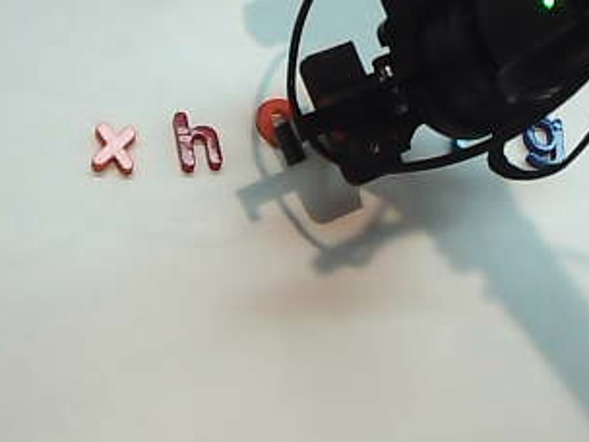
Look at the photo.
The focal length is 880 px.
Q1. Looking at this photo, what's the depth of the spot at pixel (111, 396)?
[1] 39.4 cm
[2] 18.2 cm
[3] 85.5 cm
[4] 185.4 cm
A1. 1

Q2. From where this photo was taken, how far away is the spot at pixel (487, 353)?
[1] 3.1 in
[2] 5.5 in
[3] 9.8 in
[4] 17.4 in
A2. 4

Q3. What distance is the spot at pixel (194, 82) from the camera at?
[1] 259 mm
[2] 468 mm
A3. 2

